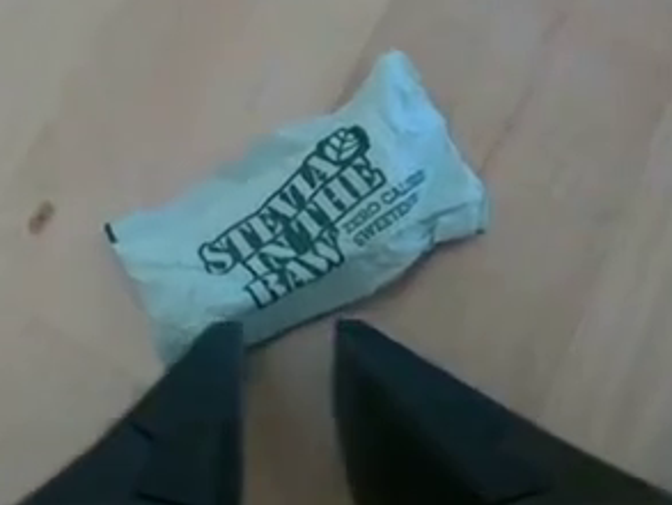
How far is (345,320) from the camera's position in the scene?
11.0cm

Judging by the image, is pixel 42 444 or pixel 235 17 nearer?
pixel 42 444

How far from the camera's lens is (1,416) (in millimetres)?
113

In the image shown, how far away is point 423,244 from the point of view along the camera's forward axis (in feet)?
0.366

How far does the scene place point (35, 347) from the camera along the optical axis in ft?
0.381

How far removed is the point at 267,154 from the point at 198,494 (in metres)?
0.066

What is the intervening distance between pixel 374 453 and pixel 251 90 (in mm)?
68

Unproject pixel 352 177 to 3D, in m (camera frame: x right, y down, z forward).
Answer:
(0.002, -0.011, 0.112)

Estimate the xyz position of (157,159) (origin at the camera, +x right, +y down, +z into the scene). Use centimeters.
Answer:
(-3.1, -1.6, 12.5)

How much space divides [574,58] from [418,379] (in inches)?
2.67

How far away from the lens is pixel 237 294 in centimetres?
10.8

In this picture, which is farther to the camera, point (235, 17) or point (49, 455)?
point (235, 17)

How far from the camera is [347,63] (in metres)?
0.129

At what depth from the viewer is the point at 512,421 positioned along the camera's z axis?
78mm

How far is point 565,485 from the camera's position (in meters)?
0.065

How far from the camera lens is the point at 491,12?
131 millimetres

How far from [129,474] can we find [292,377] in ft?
0.163

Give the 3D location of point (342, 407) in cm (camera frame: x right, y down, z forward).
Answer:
(0.0, 2.1, 10.2)
